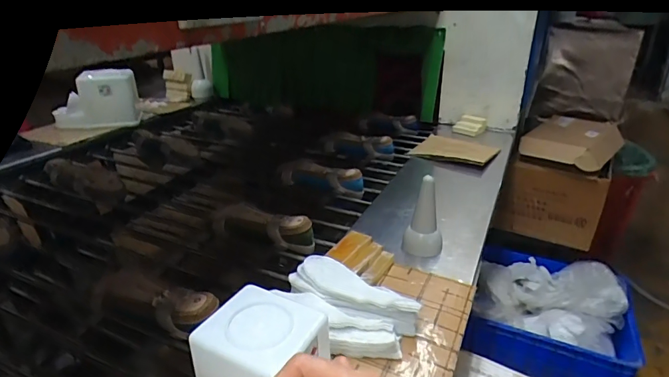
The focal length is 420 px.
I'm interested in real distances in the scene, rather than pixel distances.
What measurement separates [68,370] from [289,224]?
0.515 meters

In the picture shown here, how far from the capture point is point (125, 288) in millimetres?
621

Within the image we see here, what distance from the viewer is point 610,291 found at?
52.21 inches

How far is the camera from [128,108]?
1392mm

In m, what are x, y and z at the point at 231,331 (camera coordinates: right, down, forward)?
(-0.100, 0.139, 0.406)

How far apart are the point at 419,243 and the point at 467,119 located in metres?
0.790

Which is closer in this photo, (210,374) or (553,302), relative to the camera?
(210,374)

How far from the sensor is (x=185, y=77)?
1.659 meters

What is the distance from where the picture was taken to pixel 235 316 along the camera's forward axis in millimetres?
426

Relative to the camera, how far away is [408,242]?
735 millimetres

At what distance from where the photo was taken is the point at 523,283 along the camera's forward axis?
1.378m

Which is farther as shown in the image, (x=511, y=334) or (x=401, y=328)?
(x=511, y=334)

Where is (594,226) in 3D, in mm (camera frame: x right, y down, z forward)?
(888, 130, 1424)

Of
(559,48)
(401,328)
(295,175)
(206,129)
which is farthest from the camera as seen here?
(559,48)

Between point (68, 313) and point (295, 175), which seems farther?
point (295, 175)

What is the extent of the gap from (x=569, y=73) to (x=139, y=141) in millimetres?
2109

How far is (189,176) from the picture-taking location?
1.156 meters

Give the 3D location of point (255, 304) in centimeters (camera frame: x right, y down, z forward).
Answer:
(-8.4, 12.3, 44.3)

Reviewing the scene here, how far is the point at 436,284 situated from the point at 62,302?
70.5cm

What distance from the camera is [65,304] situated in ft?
2.631

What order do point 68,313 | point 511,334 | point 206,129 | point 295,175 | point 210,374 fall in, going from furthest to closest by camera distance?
point 206,129 > point 511,334 > point 295,175 > point 68,313 > point 210,374

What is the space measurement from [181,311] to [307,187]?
49.8 cm

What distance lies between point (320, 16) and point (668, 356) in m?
1.794
